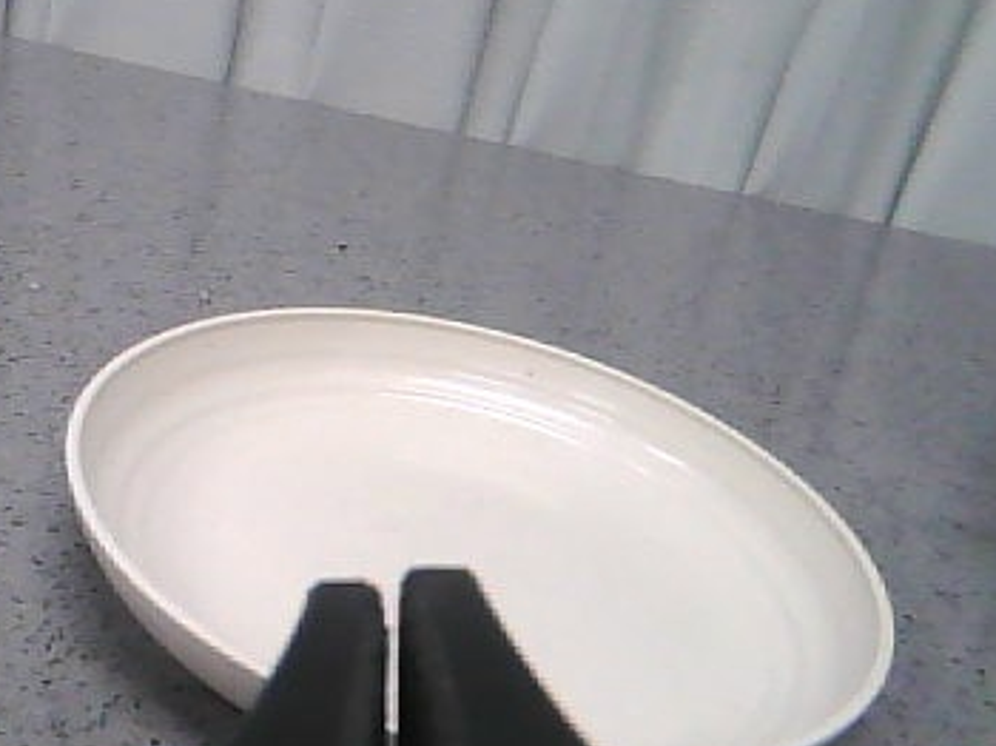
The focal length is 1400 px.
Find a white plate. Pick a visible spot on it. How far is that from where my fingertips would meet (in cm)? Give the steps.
Where the fingertips would meet: pixel (383, 663), depth ~ 12.0 cm
White plate: pixel (473, 516), depth ~ 36.7 cm
Ahead = object depth - fingertip depth = 36.7 - 12.0 = 24.7 cm
Right of the fingertips ~ 2.4 cm
Down from the fingertips ~ 2.3 cm
Distance = sqrt(ahead**2 + right**2 + down**2) = sqrt(24.7**2 + 2.4**2 + 2.3**2) = 24.9 cm
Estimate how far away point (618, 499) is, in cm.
38.9
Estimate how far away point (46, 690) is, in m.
0.286
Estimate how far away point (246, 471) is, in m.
0.362
